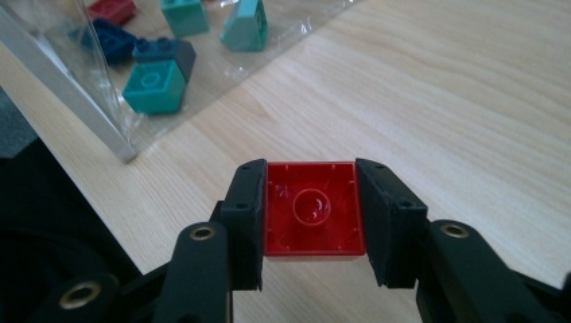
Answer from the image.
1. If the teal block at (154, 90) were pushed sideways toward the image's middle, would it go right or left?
right
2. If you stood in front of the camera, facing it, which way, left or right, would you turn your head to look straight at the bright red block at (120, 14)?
right
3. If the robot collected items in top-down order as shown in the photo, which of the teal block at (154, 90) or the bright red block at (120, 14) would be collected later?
the teal block
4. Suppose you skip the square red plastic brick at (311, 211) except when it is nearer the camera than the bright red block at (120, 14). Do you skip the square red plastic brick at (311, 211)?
no
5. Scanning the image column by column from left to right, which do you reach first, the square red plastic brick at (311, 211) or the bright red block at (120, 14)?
the bright red block
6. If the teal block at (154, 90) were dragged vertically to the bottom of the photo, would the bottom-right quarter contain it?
no
